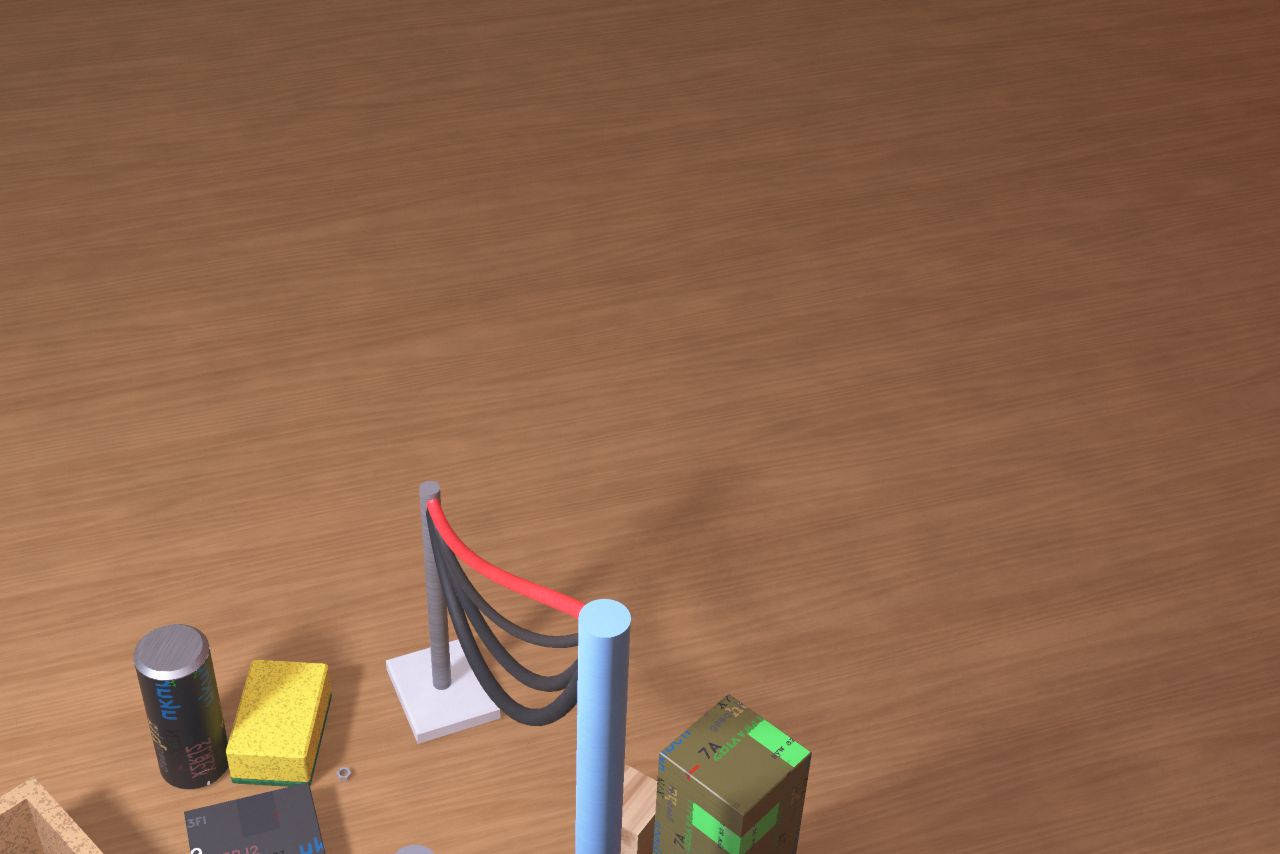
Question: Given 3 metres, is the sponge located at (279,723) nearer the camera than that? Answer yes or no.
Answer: yes

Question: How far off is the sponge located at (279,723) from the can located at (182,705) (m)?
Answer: 0.09 metres

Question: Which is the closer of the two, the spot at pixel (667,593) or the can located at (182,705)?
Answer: the can located at (182,705)

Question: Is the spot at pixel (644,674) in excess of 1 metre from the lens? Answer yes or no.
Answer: yes

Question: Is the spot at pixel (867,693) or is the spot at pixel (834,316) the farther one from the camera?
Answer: the spot at pixel (834,316)

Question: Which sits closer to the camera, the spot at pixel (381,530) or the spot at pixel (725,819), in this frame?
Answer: the spot at pixel (725,819)

